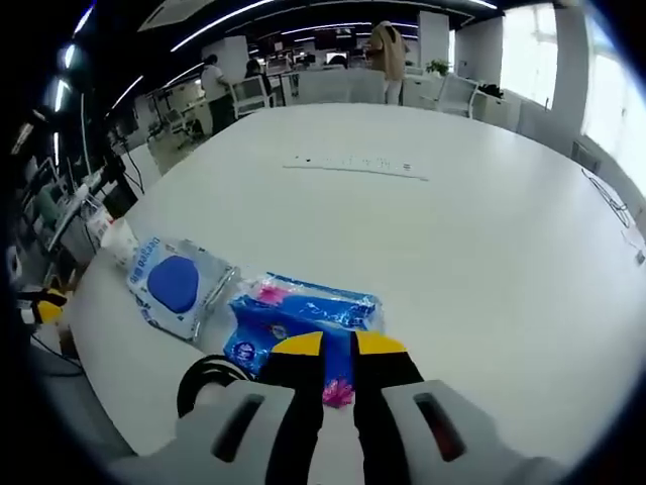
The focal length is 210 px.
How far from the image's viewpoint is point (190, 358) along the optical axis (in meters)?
0.184

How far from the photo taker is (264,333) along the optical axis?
0.572 ft

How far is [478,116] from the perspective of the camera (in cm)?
193.0

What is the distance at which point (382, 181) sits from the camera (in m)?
0.384

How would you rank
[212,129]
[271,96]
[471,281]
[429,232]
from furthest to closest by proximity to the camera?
[212,129], [271,96], [429,232], [471,281]

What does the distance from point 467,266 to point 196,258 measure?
37.9 cm

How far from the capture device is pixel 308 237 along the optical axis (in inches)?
11.91

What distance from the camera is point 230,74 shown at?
2.404 m

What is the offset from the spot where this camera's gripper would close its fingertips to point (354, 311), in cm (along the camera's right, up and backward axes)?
(0.9, -1.1, -5.6)

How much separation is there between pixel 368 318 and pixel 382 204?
8.16 inches

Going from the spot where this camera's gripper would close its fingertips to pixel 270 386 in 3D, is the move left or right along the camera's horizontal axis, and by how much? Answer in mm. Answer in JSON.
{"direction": "left", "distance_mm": 32}

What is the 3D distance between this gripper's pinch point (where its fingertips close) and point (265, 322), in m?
0.089

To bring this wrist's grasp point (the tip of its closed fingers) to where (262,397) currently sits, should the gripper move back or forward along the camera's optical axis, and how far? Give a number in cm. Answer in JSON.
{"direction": "back", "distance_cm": 7.7}

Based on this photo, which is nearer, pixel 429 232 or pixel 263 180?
pixel 429 232

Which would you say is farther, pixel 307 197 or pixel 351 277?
pixel 307 197

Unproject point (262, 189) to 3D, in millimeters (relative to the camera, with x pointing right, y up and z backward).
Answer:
(-137, 95, -402)

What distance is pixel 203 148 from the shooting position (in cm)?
67.9

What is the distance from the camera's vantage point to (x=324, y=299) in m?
0.200

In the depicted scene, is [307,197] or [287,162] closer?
[307,197]

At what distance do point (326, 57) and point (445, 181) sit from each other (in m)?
3.159

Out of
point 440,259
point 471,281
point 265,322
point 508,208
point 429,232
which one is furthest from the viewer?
point 508,208

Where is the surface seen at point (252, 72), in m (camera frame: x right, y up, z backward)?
(-1.135, 2.357, -2.226)

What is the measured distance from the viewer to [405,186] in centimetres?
37.1

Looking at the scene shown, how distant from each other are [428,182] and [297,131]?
1.476 ft

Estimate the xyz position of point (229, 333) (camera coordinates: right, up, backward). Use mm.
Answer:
(-117, -111, -207)

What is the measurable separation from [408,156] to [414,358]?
42.6 cm

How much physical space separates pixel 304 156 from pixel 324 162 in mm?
67
